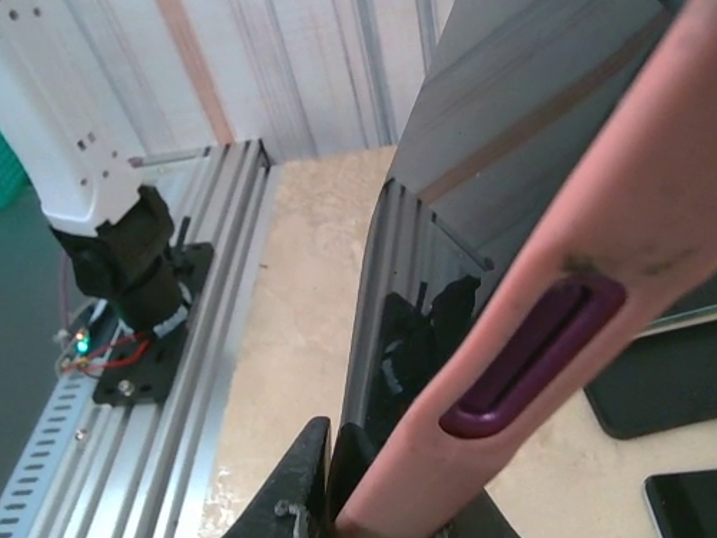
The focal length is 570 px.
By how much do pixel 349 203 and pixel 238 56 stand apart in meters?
0.249

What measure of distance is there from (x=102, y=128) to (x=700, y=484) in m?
0.481

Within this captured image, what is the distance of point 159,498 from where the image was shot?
1.417 feet

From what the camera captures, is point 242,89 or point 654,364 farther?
point 242,89

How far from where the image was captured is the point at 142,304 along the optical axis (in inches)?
20.25

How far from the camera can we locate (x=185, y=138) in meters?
0.795

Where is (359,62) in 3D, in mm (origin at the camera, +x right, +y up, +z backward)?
(2, 260, -701)

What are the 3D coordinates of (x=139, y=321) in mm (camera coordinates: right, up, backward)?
(-202, -48, -525)

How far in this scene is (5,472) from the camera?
1.562ft

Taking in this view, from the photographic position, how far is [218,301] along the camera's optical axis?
0.573 metres

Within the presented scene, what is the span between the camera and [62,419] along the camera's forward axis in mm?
503

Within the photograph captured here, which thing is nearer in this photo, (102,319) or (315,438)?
(315,438)

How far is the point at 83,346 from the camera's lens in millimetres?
555

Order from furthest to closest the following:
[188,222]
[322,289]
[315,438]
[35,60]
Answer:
[188,222] → [322,289] → [35,60] → [315,438]

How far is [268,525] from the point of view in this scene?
6.7 centimetres

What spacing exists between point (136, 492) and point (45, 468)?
0.095 m

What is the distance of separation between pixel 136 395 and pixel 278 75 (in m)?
0.433

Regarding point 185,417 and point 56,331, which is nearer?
point 185,417

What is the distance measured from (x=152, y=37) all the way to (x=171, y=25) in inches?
1.26

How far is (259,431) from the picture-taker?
45.1 cm

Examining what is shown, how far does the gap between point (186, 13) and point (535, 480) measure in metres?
0.626

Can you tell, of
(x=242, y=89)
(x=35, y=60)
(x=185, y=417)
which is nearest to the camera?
(x=35, y=60)

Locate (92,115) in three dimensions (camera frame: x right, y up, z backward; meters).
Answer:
(-0.197, 0.114, -0.417)
